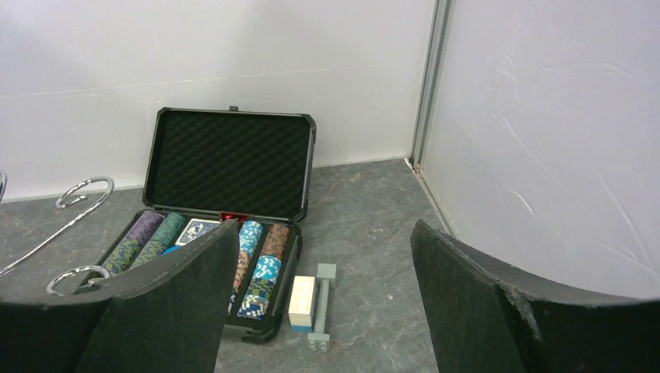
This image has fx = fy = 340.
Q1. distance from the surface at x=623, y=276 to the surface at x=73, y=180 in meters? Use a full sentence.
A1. The direct distance between the surface at x=623, y=276 and the surface at x=73, y=180 works out to 1.021m.

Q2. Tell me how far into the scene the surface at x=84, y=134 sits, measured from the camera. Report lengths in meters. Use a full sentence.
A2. Relative to the camera, the surface at x=84, y=134 sits at a depth of 0.726m.

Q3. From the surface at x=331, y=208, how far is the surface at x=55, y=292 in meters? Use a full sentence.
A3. The actual distance between the surface at x=331, y=208 and the surface at x=55, y=292 is close to 0.524m.

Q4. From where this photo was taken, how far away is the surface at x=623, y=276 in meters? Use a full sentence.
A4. Seen from the camera, the surface at x=623, y=276 lies at a depth of 0.339m.

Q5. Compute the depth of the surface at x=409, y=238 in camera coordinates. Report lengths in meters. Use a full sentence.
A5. From the viewpoint of this photo, the surface at x=409, y=238 is 0.656m away.

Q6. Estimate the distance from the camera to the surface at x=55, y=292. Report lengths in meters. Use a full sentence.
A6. The surface at x=55, y=292 appears at a camera distance of 0.584m.

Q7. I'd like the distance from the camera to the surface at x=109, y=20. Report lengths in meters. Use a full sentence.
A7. The range from the camera to the surface at x=109, y=20 is 0.598m.

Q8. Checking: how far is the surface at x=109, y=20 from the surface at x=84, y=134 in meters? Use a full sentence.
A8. The surface at x=109, y=20 and the surface at x=84, y=134 are 0.264m apart.

